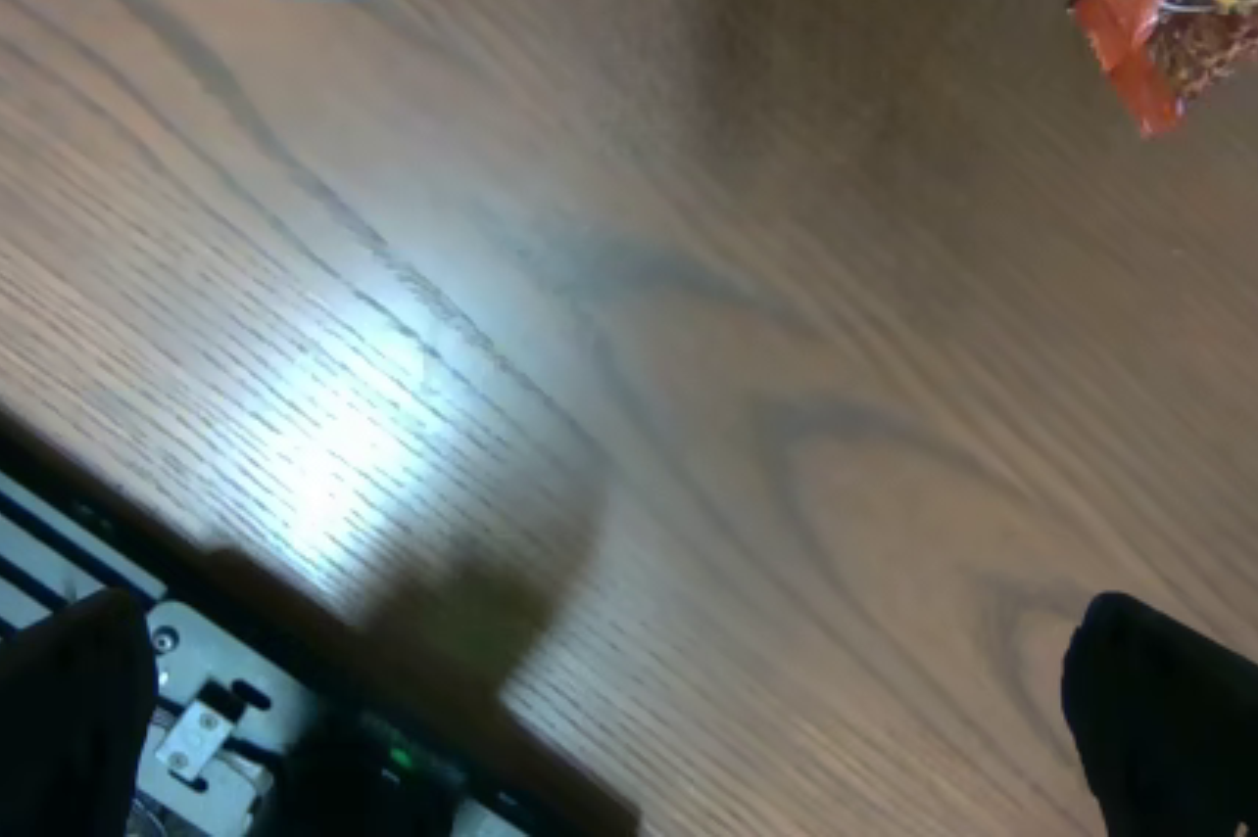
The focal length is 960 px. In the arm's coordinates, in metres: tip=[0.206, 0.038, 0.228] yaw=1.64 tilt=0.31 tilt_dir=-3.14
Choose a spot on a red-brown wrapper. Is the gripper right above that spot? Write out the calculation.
Red-brown wrapper: pixel (1197, 16)
Spot straight below the gripper: (590, 307)
Offset right in the picture: about 0.194 m
Offset up in the picture: about 0.101 m
Picture right, in the arm's axes = (cos(yaw), sin(yaw)) = (cos(1.64), sin(1.64)) = (-0.069, 0.998)
Picture up, in the arm's axes = (-sin(yaw), cos(yaw)) = (-0.998, -0.069)
Move = offset right * picture right + offset up * picture up = 0.194 * (-0.069, 0.998) + 0.101 * (-0.998, -0.069) = (-0.114, 0.187) m
Goal = tip + move = (0.206, 0.038) + (-0.114, 0.187) = (0.092, 0.225) m
Length of the move = sqrt((-0.114)^2 + 0.187^2) = 0.219 m
Lined up (within 0.02 m)? 0.219 >= 0.02, so no
